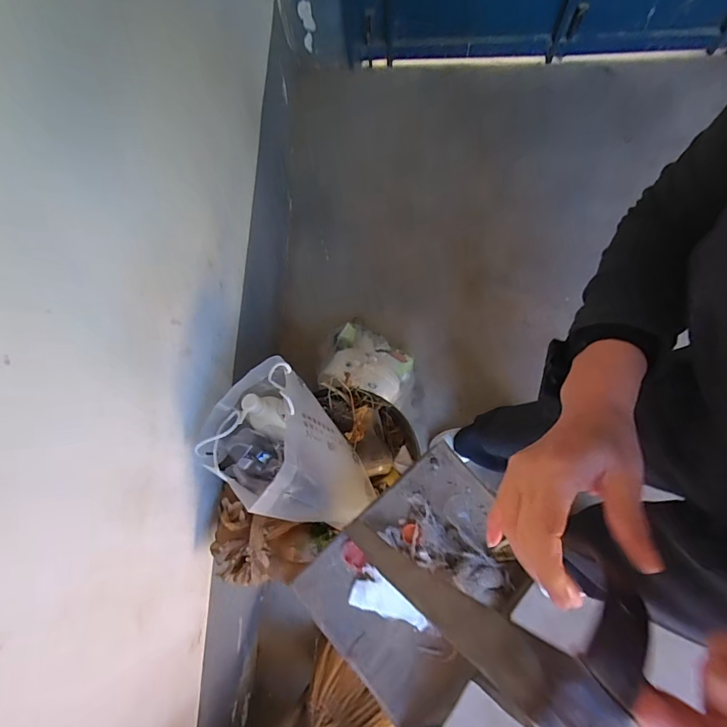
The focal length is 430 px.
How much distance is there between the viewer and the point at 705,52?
62.26 inches

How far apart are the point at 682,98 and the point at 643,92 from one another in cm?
15.2

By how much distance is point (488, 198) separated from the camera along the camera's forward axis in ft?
5.204

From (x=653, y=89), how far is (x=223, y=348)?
182.8 centimetres

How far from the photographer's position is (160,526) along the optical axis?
0.636m

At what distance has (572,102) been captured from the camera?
157.1cm

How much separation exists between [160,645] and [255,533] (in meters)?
0.218

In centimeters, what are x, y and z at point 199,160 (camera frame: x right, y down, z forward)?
(-79.4, -98.3, 206.8)

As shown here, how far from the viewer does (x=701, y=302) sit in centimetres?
28.4

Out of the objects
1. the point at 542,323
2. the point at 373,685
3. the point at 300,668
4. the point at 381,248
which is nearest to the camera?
the point at 373,685

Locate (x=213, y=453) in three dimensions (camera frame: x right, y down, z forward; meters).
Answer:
(-0.238, 0.142, 0.680)

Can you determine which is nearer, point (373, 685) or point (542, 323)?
point (373, 685)

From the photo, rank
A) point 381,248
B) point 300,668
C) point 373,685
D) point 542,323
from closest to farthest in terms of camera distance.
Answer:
point 373,685 < point 300,668 < point 542,323 < point 381,248

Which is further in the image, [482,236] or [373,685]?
[482,236]

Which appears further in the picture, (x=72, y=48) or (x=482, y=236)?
(x=482, y=236)

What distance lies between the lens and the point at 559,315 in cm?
132.2

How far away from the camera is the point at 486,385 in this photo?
4.216ft

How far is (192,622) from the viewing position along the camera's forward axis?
28.13 inches

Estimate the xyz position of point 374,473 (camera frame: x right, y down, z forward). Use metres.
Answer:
(0.021, 0.211, 0.823)

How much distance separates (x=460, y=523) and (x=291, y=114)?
157.7 cm

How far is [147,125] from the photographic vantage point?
164.9 centimetres

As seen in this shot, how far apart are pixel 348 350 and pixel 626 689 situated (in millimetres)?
1042

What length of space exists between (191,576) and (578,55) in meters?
1.994
